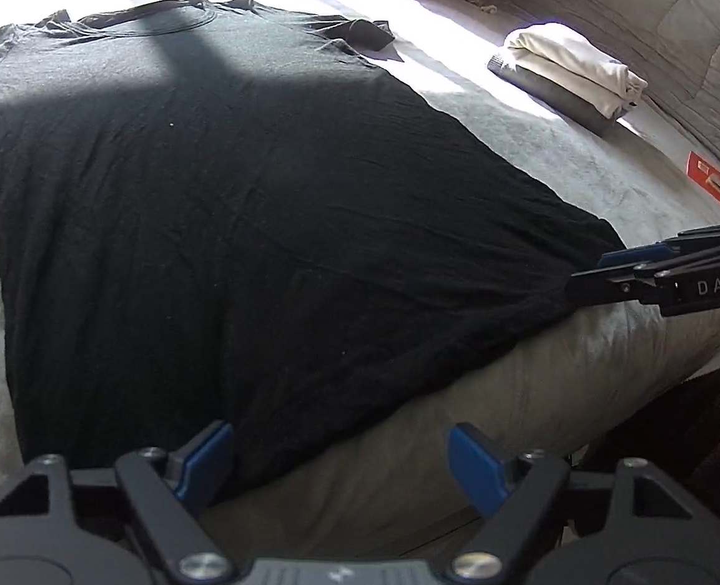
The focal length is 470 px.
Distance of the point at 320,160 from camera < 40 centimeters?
Yes.

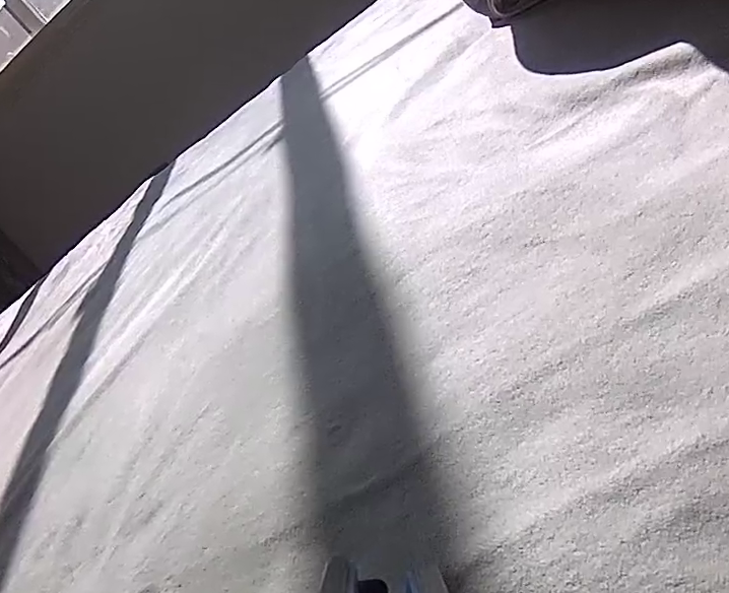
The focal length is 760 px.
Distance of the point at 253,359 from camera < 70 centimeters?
Yes.

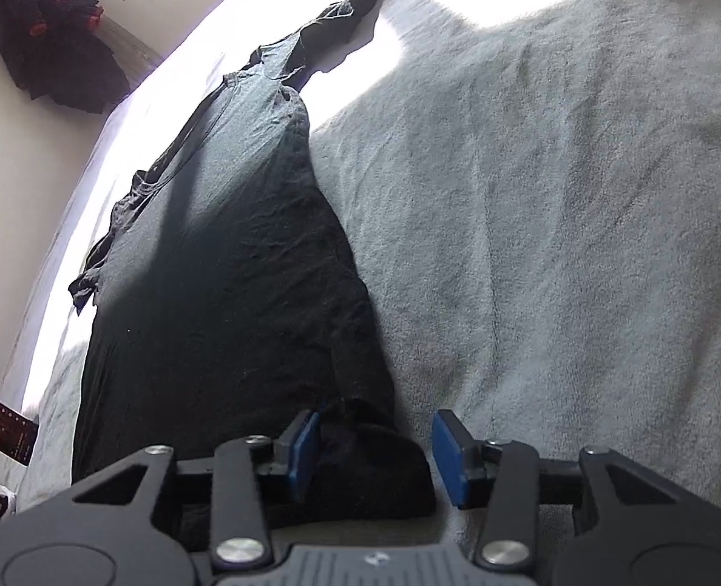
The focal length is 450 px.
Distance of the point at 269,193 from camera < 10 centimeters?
No.

